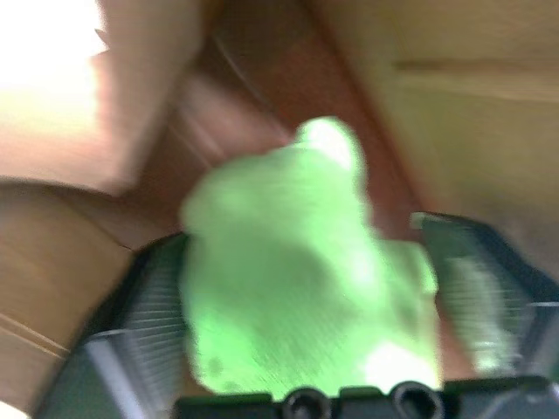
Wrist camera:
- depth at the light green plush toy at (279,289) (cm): 8
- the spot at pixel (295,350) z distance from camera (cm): 8
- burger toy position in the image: Not in this picture.
